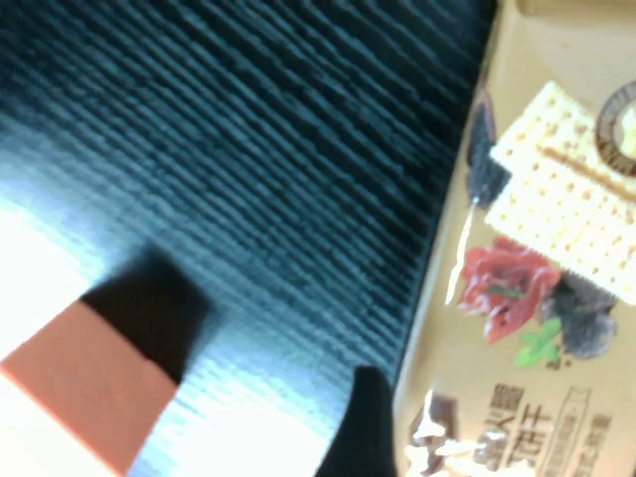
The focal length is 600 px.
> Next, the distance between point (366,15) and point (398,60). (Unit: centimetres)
1.2 cm.
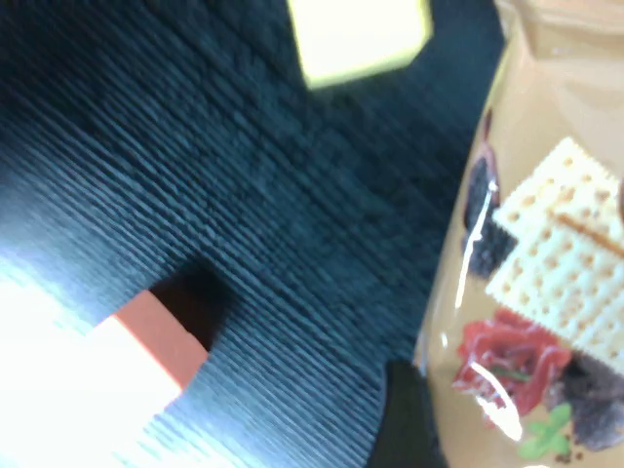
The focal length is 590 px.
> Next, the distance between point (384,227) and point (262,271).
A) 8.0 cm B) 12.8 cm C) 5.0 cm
C
